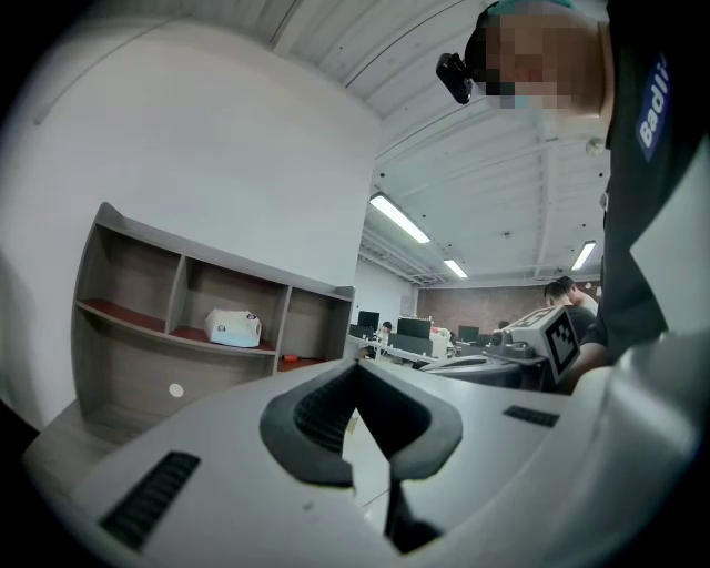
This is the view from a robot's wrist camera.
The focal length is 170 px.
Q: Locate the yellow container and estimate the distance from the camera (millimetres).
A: This image doesn't seem to have a yellow container in it.
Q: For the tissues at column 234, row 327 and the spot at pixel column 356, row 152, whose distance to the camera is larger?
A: Comparing the tissues at column 234, row 327 with the spot at pixel column 356, row 152, the object at greater depth is the spot at pixel column 356, row 152.
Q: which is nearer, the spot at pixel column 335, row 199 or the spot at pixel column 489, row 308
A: Between the spot at pixel column 335, row 199 and the spot at pixel column 489, row 308, the one closer to the camera is the spot at pixel column 335, row 199.
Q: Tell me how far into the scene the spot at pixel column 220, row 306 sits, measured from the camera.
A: Looking through the camera, the spot at pixel column 220, row 306 is about 453 millimeters away.
